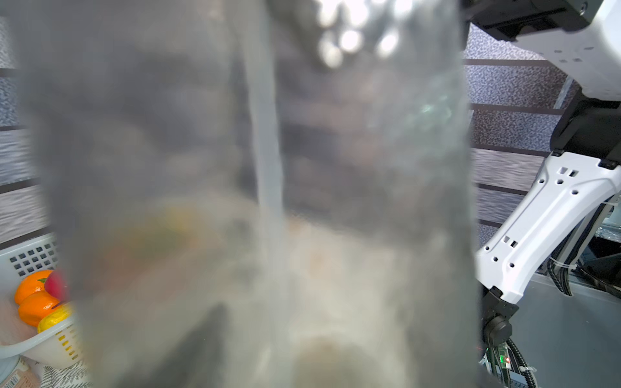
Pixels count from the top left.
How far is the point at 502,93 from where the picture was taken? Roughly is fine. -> Approximately 48 centimeters
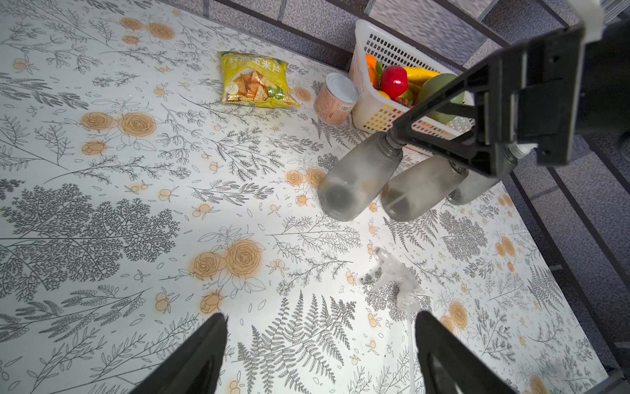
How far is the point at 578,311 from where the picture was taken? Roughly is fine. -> Approximately 56 centimeters
